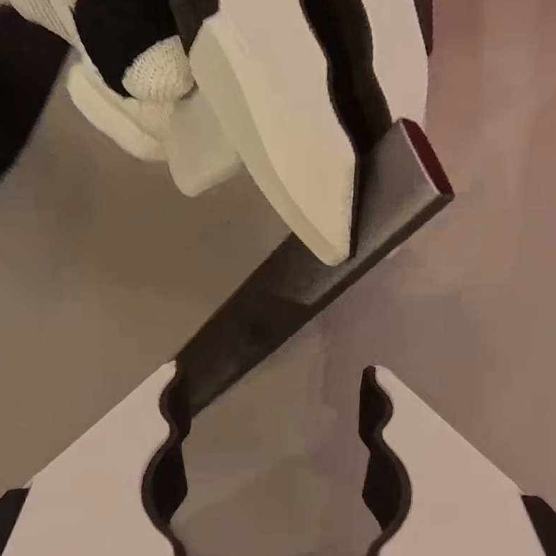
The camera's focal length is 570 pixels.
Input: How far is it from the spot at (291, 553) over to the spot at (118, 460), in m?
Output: 0.123 m
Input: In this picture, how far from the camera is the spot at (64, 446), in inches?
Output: 9.3 in
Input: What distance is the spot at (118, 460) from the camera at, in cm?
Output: 9.4 cm
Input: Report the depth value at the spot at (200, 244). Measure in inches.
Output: 10.9 in
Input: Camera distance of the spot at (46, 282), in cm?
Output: 28.8 cm
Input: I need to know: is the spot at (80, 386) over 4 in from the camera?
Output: yes
